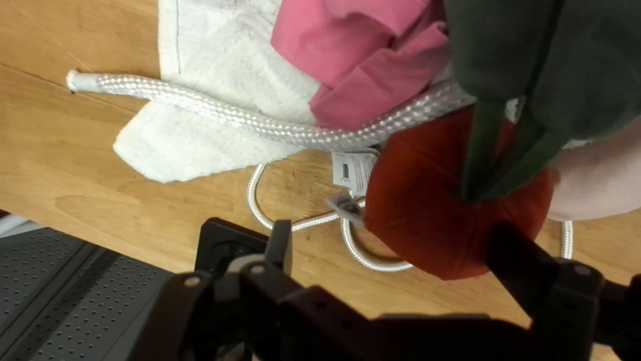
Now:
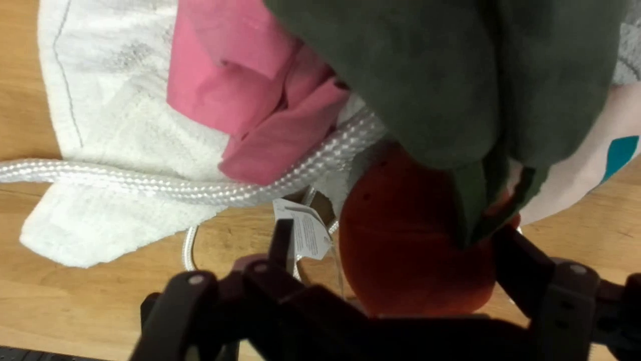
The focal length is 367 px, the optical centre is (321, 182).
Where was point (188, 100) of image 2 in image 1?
[291, 44]
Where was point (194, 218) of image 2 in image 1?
[267, 156]
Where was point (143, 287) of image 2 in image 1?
[206, 210]
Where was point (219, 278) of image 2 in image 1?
[274, 215]
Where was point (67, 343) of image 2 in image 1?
[131, 246]
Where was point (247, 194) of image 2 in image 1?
[329, 139]
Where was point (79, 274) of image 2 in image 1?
[153, 187]
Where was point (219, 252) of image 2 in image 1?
[279, 192]
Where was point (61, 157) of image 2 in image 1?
[161, 79]
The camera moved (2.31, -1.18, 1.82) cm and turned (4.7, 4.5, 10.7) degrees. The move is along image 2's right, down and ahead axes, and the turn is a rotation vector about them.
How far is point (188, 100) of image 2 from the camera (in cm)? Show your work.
Same point in image 1: (291, 44)
Lens distortion: small
With the camera's turn undone = (291, 44) rotated by (-4.7, -4.5, -10.7) degrees = (241, 86)
Disparity in x = 241 − 188 = 53 px
Pixels from centre = 241 − 321 = -80 px
Depth = (focal length × move right − pixels from centre × move ahead) / disparity = (367 × 2.31 − (-80) × 1.82) / 53 = (847.77 − (-145.6)) / 53 = 993.37 / 53 = 18.7 cm
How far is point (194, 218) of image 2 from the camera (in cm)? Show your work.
Same point in image 1: (267, 156)
Lens distortion: small
With the camera's turn undone = (267, 156) rotated by (-4.7, -4.5, -10.7) degrees = (236, 199)
Disparity in x = 236 − 194 = 42 px
Pixels from centre = 236 − 321 = -85 px
Depth = (focal length × move right − pixels from centre × move ahead) / disparity = (367 × 2.31 − (-85) × 1.82) / 42 = (847.77 − (-154.7)) / 42 = 1002.47 / 42 = 23.9 cm
